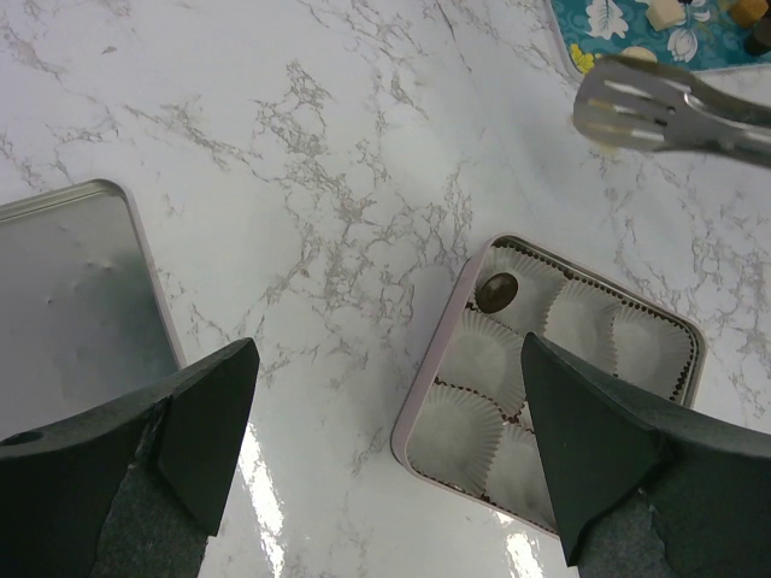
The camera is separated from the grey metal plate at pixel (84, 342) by 33.6 centimeters.
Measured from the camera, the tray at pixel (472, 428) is 34.8 centimeters away.
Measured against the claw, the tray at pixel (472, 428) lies right.
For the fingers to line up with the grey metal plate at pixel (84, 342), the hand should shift 21.9 centimeters to the left.
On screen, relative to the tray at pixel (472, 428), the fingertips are higher.
